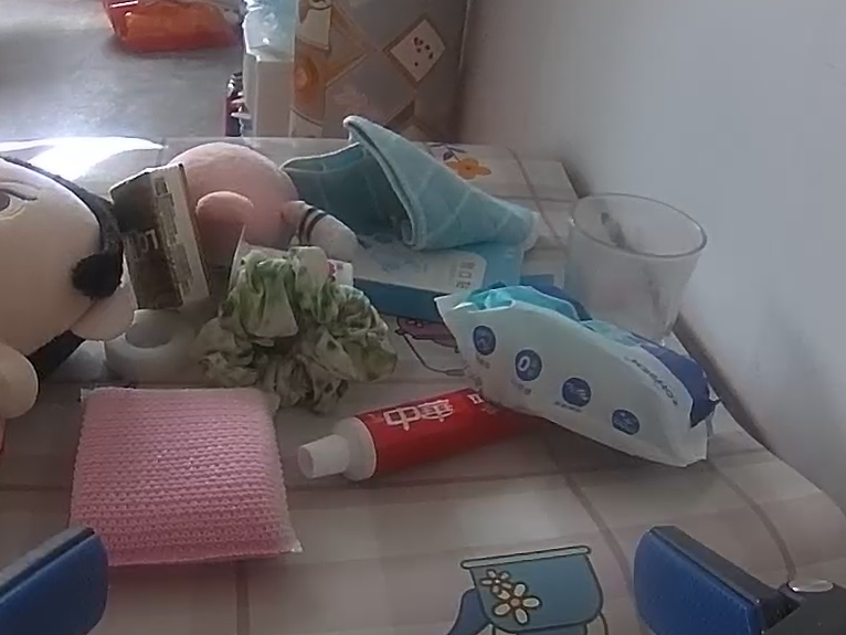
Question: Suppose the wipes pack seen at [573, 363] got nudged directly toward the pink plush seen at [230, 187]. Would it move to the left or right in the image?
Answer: left

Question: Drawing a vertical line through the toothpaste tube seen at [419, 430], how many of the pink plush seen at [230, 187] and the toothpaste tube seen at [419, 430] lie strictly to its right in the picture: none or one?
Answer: none

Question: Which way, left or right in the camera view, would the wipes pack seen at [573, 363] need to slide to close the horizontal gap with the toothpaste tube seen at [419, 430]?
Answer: left

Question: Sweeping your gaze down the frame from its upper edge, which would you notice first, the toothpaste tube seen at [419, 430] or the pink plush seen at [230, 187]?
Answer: the pink plush

